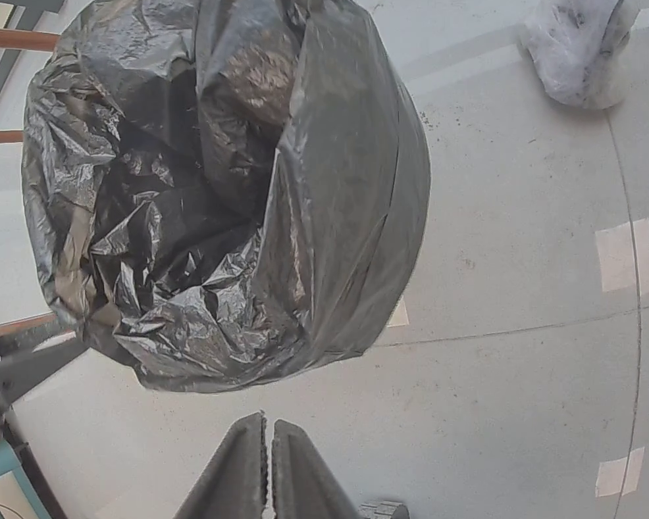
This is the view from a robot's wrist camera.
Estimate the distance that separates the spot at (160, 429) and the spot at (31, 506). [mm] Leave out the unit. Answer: 1761
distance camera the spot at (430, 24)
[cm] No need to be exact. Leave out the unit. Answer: 30
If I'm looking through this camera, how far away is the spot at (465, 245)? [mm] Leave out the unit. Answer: 349
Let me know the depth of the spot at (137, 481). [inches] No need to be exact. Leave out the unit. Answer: 33
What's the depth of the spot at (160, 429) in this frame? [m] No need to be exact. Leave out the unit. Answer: 0.69
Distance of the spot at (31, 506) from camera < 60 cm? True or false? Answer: False.
